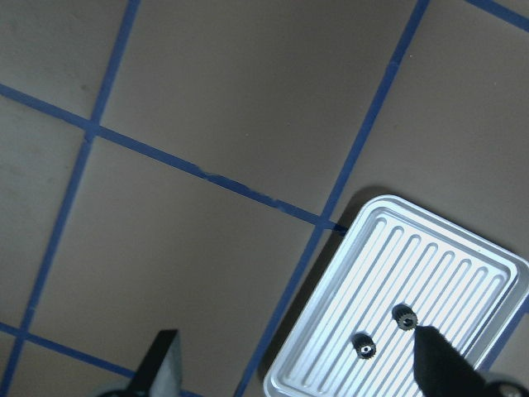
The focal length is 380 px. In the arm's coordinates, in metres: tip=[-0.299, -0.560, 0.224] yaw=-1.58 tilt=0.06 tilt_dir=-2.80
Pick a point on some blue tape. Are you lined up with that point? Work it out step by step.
Blue tape: at (504, 12)
Spot straight below the gripper: (274, 220)
Offset right in the picture ≈ 0.211 m
Offset up in the picture ≈ 0.189 m
Picture right, in the arm's axes = (cos(yaw), sin(yaw)) = (cos(-1.58), sin(-1.58)) = (-0.009, -1.000)
Picture up, in the arm's axes = (-sin(yaw), cos(yaw)) = (1.000, -0.009)
Move = offset right × picture right + offset up × picture up = 0.211 × (-0.009, -1.000) + 0.189 × (1.000, -0.009) = (0.187, -0.213) m
New position = tip + move = (-0.299, -0.560) + (0.187, -0.213) = (-0.112, -0.773) m
Length of the move = √(0.187² + (-0.213)²) = 0.283 m
Lined up (within 0.02 m)? 0.283 ≥ 0.02, so no
